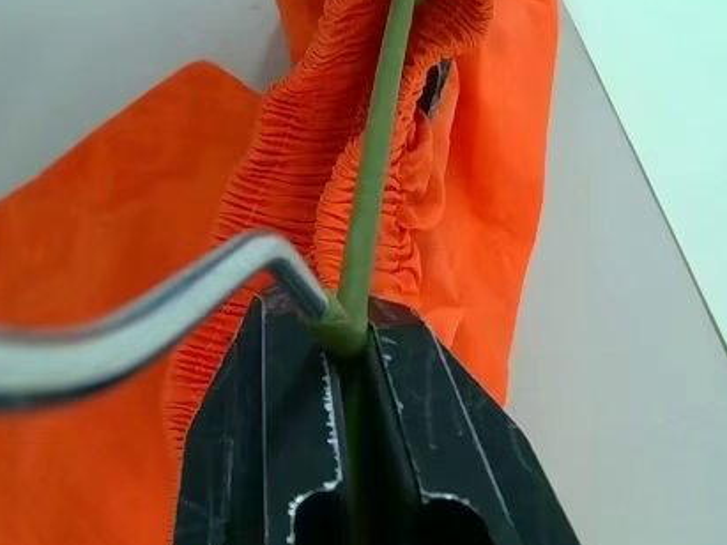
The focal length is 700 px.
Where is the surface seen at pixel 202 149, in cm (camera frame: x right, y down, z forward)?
(-6.8, -5.2, 28.8)

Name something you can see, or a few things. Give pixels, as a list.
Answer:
- wire hanger [377, 154]

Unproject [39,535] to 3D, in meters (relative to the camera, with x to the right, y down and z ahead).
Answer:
(-0.112, 0.092, 0.231)

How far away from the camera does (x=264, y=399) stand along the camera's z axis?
0.068 meters

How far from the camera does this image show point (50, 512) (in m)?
0.234

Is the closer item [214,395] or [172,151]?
[214,395]

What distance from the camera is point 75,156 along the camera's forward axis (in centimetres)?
28.2

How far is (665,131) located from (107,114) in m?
0.270

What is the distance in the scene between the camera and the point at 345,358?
2.97 inches

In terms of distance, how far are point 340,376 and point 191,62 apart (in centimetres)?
26.3

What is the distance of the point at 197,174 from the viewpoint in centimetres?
28.4

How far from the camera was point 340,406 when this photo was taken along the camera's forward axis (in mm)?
68

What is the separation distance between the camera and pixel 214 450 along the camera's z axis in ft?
0.208

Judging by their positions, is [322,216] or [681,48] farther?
[681,48]

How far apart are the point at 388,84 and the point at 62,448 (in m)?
0.199

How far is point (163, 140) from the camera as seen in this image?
288mm

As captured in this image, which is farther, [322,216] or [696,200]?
[696,200]

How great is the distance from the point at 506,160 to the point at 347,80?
13.5 cm
